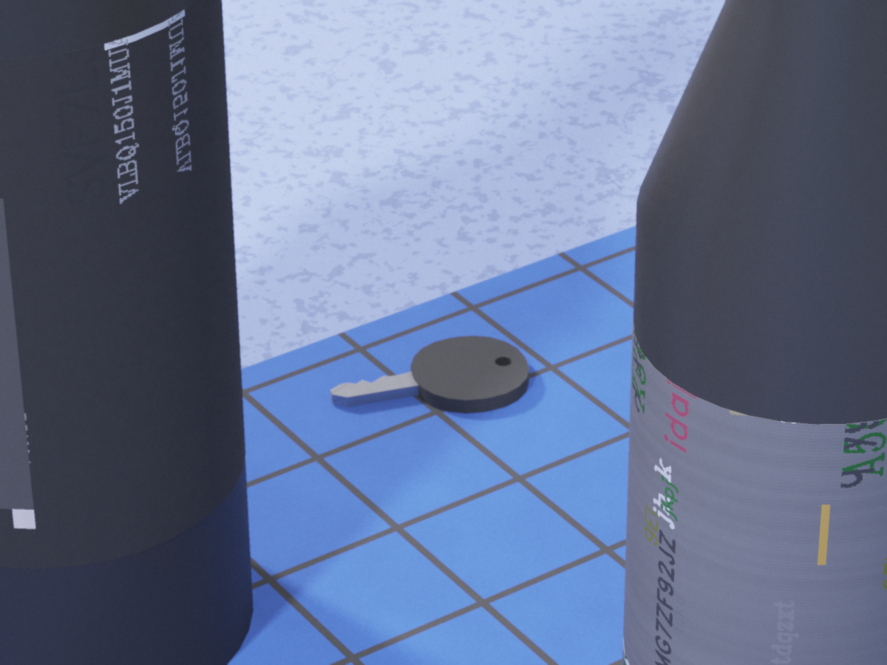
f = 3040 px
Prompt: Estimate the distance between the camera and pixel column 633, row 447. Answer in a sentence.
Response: It's 52 centimeters away.

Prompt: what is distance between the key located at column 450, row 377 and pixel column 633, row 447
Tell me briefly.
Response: Just about 19 centimeters.

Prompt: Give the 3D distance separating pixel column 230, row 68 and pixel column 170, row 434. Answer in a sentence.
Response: They're about 29 centimeters apart.

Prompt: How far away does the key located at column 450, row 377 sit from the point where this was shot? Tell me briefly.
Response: Around 71 centimeters.

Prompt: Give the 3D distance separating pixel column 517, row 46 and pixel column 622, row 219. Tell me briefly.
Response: Best guess: 10 centimeters.

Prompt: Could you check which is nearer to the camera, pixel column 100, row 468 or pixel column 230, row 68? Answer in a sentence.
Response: The closer one is pixel column 100, row 468.

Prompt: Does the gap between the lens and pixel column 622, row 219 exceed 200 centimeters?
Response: No.

